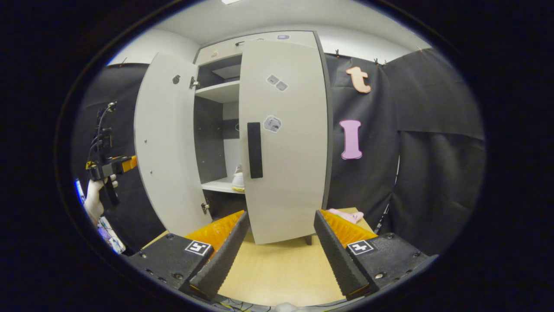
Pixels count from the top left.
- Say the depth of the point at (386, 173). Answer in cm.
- 88.0 centimetres
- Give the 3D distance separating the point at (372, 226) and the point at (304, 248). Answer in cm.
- 104.7 centimetres
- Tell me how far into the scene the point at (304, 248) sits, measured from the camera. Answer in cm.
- 51.5 centimetres
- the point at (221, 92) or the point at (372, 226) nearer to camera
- the point at (221, 92)
